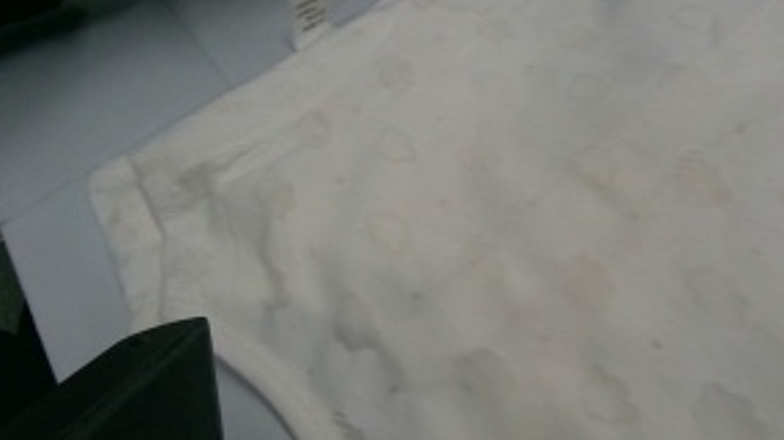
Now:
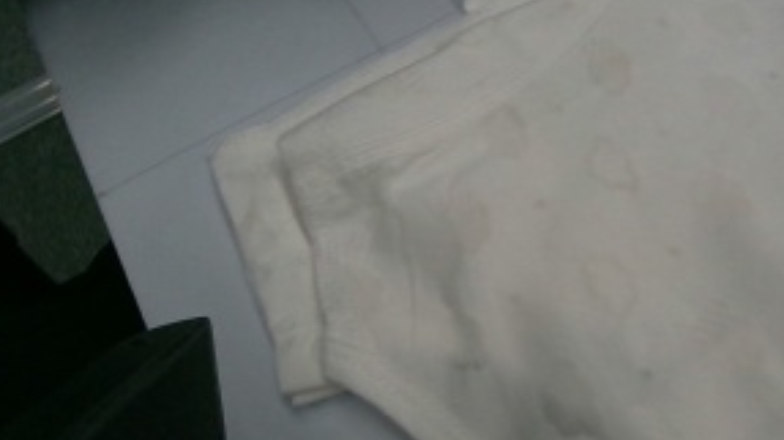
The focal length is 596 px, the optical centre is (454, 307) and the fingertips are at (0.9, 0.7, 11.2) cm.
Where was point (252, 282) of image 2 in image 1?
[115, 269]
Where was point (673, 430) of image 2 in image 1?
[434, 334]
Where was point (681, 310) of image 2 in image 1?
[445, 245]
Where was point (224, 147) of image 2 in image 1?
[97, 171]
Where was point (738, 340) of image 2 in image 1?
[489, 260]
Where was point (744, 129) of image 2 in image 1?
[501, 107]
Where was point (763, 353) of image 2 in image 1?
[506, 267]
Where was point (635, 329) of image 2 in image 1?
[408, 263]
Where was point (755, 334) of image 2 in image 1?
[500, 254]
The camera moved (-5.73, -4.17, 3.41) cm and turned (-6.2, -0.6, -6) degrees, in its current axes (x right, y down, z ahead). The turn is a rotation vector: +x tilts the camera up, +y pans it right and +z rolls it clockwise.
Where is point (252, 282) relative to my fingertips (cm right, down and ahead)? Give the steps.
Match in image 1: (115, 269)
Lens distortion: small
Without the rotation = (115, 269) rotated by (6.2, 0.6, 6) degrees = (127, 169)
Parallax in x = 127 - 252 = -125 px
Pixels from centre = 127 - 454 = -327 px
Depth = (focal length * move right - pixels from centre * move ahead) / parallax = (596 * (-5.73) - (-327) * 3.41) / (-125) = (-3415.08 - (-1115.07)) / (-125) = -2300.01 / (-125) = 18.4 cm
Right of the camera = (x - centre x) * depth / focal length = (252 - 454) * 18.4 / 596 = -6.2 cm
Down from the camera = (y - centre y) * depth / focal length = (282 - 307) * 18.4 / 596 = -0.8 cm
Offset = (right, down, depth) - fingertips = (-6.2, -0.8, 18.4) - (0.9, 0.7, 11.2) = (-7.1, -1.5, 7.2) cm
Is that point where the fingertips would close? no
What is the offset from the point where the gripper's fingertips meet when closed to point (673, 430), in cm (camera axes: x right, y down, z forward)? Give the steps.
Match in image 1: (434, 334)
Lens distortion: small
Without the rotation = (434, 334) rotated by (6.2, 0.6, 6) degrees = (441, 268)
Parallax in x = 441 - 673 = -232 px
Pixels from centre = 441 - 454 = -13 px
Depth = (focal length * move right - pixels from centre * move ahead) / parallax = (596 * (-5.73) - (-13) * 3.41) / (-232) = (-3415.08 - (-44.33)) / (-232) = -3370.75 / (-232) = 14.5 cm
Right of the camera = (x - centre x) * depth / focal length = (673 - 454) * 14.5 / 596 = 5.3 cm
Down from the camera = (y - centre y) * depth / focal length = (430 - 307) * 14.5 / 596 = 3.0 cm
Offset = (right, down, depth) - fingertips = (5.3, 3.0, 14.5) - (0.9, 0.7, 11.2) = (4.4, 2.3, 3.3) cm
Is that point where the fingertips would close? no
